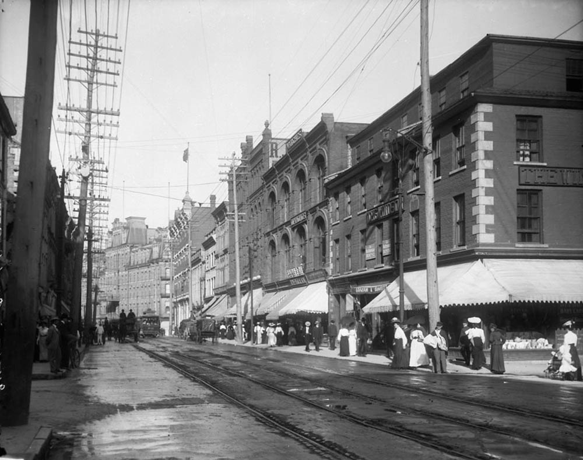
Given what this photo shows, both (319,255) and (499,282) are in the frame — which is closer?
(499,282)

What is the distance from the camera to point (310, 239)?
4925cm

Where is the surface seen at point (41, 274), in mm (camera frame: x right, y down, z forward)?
(-15581, 2775, 44625)

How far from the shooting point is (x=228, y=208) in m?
79.9

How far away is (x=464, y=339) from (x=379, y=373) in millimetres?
4073

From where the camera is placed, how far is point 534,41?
91.1 feet

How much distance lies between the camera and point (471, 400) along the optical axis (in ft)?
48.2

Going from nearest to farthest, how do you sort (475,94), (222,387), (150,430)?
(150,430)
(222,387)
(475,94)

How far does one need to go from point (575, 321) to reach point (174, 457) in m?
20.2

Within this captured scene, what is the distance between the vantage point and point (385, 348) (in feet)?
116

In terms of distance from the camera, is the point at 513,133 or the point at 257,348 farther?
the point at 257,348

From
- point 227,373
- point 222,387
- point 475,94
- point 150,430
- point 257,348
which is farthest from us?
point 257,348

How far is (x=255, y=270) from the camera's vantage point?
222ft

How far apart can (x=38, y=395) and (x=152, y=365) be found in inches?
450

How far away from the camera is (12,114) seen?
48094 mm

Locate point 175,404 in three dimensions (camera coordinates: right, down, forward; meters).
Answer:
(-2.37, 3.57, 14.71)

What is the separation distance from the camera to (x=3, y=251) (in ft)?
97.3

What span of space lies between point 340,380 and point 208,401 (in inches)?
228

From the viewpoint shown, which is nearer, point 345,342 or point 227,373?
point 227,373

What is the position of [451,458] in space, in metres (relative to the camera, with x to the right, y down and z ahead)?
(1.96, 2.79, 8.78)

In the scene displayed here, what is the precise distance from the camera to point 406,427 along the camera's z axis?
11312 mm

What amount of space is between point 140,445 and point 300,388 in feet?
26.7

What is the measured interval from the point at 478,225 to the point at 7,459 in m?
22.0
